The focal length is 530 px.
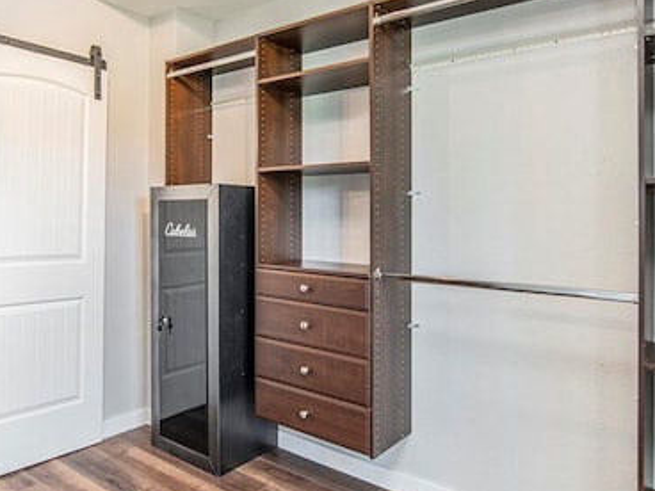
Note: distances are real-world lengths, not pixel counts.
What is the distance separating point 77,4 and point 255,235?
1.72 m

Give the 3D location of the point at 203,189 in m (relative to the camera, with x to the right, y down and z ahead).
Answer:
(-0.64, -0.29, 2.65)

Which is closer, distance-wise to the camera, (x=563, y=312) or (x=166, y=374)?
(x=563, y=312)

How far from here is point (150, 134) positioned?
3255 mm

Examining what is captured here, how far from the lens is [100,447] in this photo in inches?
117

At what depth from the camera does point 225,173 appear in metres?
3.17

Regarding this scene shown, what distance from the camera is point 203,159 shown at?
126 inches

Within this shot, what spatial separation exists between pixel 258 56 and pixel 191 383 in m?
1.76

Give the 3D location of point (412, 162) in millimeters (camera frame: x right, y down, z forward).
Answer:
(383, -391, 2493)

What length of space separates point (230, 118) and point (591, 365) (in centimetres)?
224

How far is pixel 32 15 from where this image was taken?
2.64 m

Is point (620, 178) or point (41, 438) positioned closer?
point (620, 178)

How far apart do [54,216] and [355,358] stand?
1.78 m

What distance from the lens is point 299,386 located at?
2.48 meters

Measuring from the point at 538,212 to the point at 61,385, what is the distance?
8.41 feet

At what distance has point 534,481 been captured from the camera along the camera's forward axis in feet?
7.53

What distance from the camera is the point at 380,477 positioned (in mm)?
2696

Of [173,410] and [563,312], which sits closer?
[563,312]

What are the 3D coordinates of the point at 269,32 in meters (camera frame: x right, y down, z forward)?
(-0.29, -1.05, 2.52)

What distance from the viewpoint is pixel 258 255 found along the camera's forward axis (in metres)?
2.64

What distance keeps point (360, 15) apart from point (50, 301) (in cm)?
216
